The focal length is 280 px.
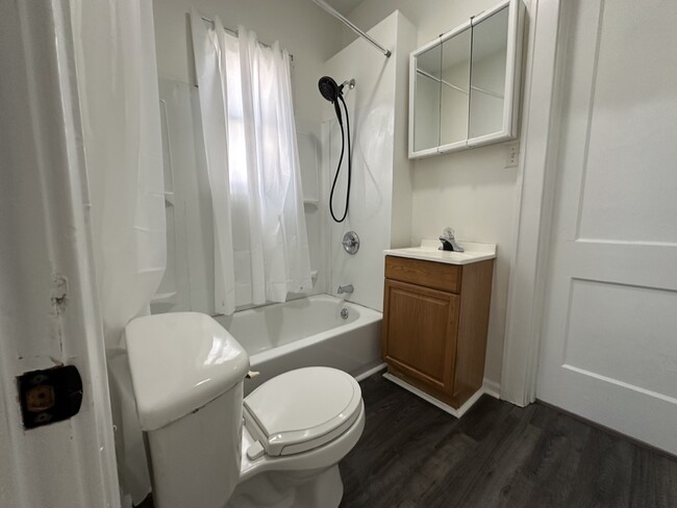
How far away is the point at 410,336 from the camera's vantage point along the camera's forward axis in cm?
153

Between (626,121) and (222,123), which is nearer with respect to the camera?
(626,121)

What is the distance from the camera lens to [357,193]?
198 cm

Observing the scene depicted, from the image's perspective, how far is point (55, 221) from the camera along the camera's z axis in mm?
234

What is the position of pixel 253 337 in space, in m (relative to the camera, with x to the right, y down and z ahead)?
(-0.57, 0.56, 1.89)

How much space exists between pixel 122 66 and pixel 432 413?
5.95ft

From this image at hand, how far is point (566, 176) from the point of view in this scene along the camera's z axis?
132 centimetres

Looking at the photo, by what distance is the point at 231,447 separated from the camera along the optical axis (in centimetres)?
65

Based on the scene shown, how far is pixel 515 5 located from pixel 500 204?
88 centimetres

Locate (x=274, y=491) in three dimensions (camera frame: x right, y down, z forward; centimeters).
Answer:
(-20, 74, 87)

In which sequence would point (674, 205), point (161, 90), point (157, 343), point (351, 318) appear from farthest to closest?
point (351, 318)
point (161, 90)
point (674, 205)
point (157, 343)

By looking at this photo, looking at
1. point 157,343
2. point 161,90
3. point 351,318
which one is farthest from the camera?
point 351,318

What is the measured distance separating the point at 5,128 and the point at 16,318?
0.15 m

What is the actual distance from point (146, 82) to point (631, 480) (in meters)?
2.23

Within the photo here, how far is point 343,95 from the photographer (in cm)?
199

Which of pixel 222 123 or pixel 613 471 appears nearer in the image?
pixel 613 471

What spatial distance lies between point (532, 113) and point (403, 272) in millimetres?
964

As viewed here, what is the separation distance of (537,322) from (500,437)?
58cm

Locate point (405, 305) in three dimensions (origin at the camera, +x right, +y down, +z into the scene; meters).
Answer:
(0.37, 0.28, 1.55)

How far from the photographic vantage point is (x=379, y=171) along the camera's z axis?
1.81 m

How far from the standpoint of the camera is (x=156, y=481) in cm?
56

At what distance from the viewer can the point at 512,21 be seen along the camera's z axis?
1.26 meters

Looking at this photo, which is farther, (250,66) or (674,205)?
(250,66)
